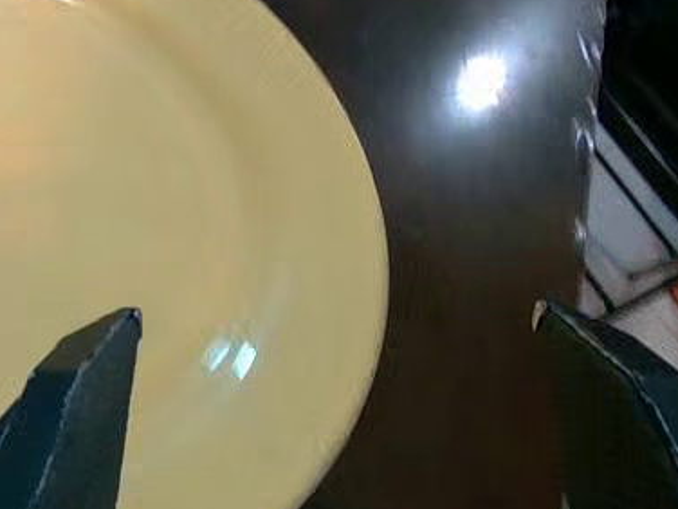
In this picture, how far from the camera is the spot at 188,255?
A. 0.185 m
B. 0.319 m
A
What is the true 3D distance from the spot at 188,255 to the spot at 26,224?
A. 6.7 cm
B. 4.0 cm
B
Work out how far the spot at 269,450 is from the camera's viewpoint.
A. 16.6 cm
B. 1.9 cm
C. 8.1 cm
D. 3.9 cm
A
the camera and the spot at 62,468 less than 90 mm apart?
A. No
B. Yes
B
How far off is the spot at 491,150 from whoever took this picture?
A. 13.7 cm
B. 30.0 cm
B
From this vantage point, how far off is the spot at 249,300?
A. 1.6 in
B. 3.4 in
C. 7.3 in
C
